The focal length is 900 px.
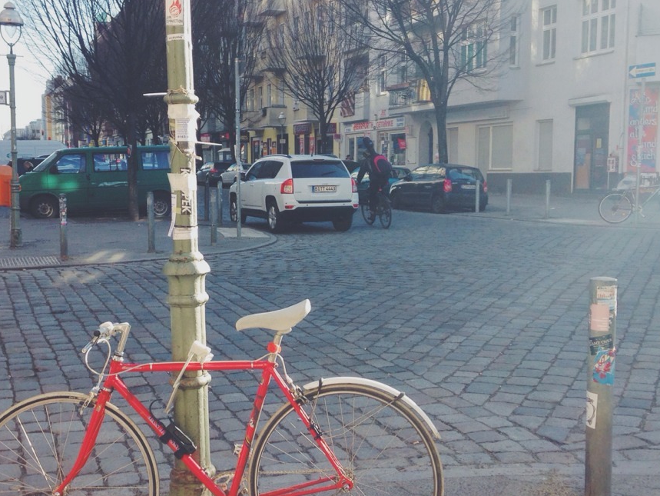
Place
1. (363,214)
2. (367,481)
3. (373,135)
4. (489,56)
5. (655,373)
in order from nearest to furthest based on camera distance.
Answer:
(367,481) < (655,373) < (363,214) < (489,56) < (373,135)

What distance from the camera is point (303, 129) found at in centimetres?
5706

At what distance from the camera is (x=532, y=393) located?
19.8 feet

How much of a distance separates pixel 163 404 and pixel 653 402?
3.09 meters

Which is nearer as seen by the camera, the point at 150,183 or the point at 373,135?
the point at 150,183

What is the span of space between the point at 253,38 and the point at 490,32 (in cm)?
1365

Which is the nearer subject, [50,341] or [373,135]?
[50,341]

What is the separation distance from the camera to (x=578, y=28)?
31.7 meters

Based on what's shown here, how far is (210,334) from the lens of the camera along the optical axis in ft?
25.9

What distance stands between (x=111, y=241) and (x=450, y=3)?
59.1 ft

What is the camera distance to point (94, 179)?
2210 cm

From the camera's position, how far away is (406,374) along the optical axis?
21.3 feet

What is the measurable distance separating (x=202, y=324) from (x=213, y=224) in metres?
11.9

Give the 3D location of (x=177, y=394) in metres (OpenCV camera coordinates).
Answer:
(-0.55, 0.53, 3.22)

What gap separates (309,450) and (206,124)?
54974 mm

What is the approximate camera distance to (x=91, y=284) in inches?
427

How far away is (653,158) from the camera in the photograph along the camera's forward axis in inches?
1149

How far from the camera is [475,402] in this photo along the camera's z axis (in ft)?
18.9

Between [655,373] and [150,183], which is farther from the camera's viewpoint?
[150,183]

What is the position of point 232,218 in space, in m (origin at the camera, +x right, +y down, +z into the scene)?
(-2.39, -0.73, 21.86)

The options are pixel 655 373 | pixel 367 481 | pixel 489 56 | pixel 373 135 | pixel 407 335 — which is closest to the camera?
pixel 367 481

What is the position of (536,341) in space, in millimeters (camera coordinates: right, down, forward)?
(1735, 784, 7671)

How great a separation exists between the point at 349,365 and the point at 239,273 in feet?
17.8
